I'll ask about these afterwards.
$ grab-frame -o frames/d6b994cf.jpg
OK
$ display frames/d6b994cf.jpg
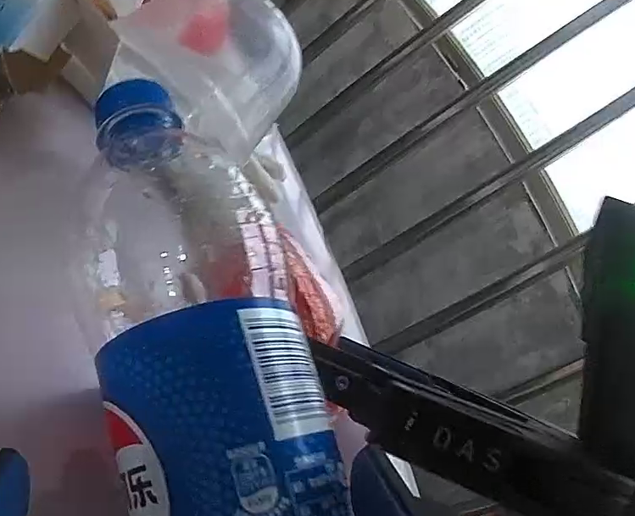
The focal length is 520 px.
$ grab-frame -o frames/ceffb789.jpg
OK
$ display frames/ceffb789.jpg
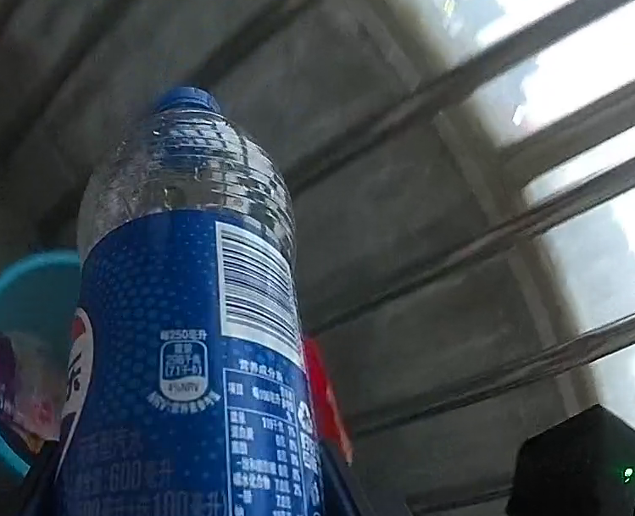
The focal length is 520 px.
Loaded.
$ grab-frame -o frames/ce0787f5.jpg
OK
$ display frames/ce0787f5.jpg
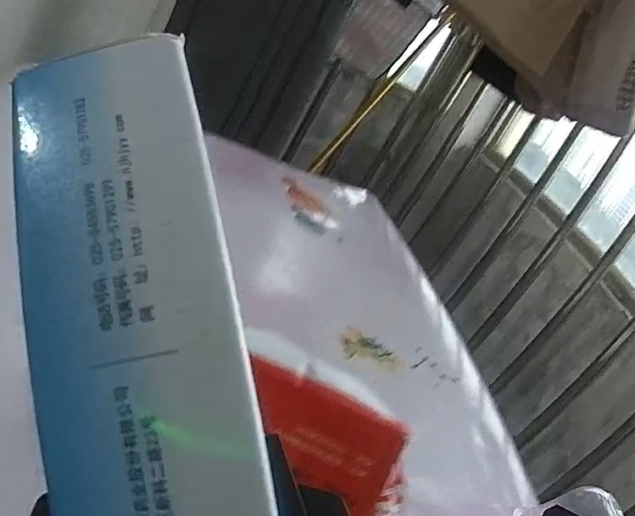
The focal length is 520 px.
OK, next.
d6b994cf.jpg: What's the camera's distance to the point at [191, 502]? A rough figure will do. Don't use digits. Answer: ninety-two millimetres
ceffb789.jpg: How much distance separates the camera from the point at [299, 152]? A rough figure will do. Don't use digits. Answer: six hundred fifty millimetres
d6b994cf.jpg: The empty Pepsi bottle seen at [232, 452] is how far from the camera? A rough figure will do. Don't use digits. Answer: ninety-five millimetres
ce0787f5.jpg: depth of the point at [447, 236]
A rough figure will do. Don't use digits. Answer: one thousand five hundred fifty-seven millimetres
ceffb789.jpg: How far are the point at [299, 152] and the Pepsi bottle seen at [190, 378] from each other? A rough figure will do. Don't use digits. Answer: five hundred eighty-three millimetres
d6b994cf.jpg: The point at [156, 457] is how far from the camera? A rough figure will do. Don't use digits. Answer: ninety-five millimetres
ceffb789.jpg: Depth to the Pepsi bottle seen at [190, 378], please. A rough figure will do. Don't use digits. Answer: eighty-eight millimetres
